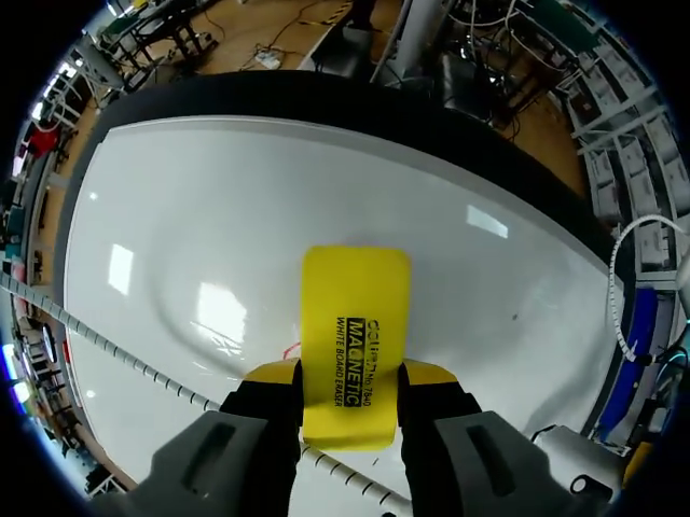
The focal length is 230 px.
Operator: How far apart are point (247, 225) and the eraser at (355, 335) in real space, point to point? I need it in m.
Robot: Close to 0.10 m.
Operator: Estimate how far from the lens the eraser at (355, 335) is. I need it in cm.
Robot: That's 9 cm.
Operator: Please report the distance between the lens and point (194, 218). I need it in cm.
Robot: Maybe 14 cm.
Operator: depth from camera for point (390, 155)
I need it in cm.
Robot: About 14 cm.
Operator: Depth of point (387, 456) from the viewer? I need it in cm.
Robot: Maybe 13 cm.
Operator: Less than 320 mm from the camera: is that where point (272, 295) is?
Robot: Yes
